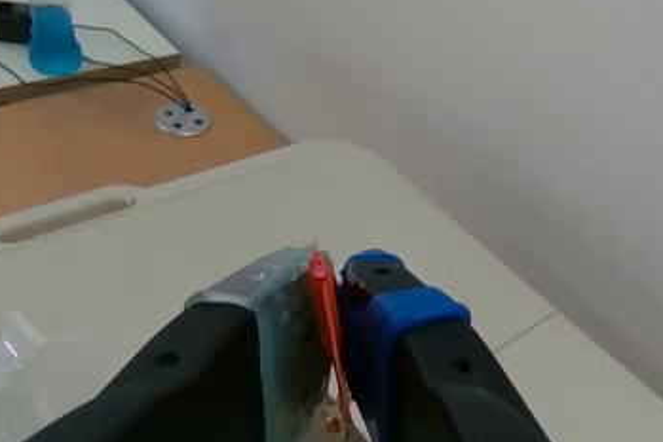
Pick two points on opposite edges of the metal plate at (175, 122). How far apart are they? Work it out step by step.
True size ≈ 7.2 cm
Edge pixels: (157, 115), (209, 125)
Apparent size = √((209 - 157)² + (125 - 115)²) = 53 px
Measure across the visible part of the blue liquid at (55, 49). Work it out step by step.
True size ≈ 9.1 cm
Edge pixels: (55, 6), (55, 74)
Apparent size = 74 - 6 = 68 px
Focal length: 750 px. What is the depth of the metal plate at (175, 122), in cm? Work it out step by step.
Distance from the camera = focal length × true size / apparent size = 750 × 7.2 / 53 = 101.9 cm
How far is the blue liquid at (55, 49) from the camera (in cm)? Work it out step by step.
Distance from the camera = focal length × true size / apparent size = 750 × 9.1 / 68 = 100.4 cm
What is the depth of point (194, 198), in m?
0.59
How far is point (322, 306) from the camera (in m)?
0.12
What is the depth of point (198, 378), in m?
0.09
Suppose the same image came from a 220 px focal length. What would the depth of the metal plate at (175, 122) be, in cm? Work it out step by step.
Distance from the camera = focal length × true size / apparent size = 220 × 7.2 / 53 = 29.9 cm
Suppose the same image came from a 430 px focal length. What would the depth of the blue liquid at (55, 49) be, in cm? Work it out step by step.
Distance from the camera = focal length × true size / apparent size = 430 × 9.1 / 68 = 57.5 cm
